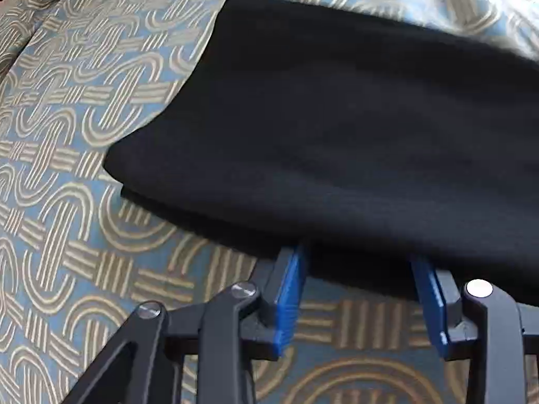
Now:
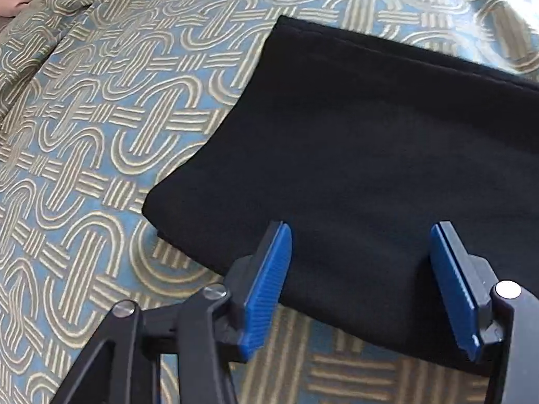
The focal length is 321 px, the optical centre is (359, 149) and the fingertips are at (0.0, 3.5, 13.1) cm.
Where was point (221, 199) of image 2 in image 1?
[175, 156]
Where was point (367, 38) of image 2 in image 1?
[315, 8]
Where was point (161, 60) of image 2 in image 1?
[127, 42]
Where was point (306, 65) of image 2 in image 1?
[254, 34]
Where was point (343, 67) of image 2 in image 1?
[287, 33]
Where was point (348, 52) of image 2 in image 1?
[296, 21]
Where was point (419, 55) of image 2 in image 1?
[364, 21]
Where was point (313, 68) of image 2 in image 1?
[260, 37]
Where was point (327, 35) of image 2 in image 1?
[275, 6]
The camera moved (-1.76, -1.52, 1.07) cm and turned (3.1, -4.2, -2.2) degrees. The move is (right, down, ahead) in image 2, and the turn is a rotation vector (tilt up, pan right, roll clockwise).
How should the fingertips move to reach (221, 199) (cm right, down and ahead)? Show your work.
Same point in image 1: (175, 156)
Lens distortion: too large to triangulate
Depth by eye ≈ 13.5 cm
Right of the camera ≈ -6.3 cm
Down from the camera ≈ 2.2 cm
Offset = (right, down, depth) - fingertips = (-6.3, 2.2, 13.5) - (0.0, 3.5, 13.1) = (-6.3, -1.3, 0.4) cm
If I closed now, would that point be between the fingertips? no
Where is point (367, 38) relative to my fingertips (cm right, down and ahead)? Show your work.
Same point in image 1: (315, 8)
Lens distortion: too large to triangulate
Depth by eye ≈ 18.2 cm
Right of the camera ≈ 0.5 cm
Down from the camera ≈ -6.6 cm
Offset = (right, down, depth) - fingertips = (0.5, -6.6, 18.2) - (0.0, 3.5, 13.1) = (0.5, -10.1, 5.1) cm
If I closed now, would that point be between the fingertips? no
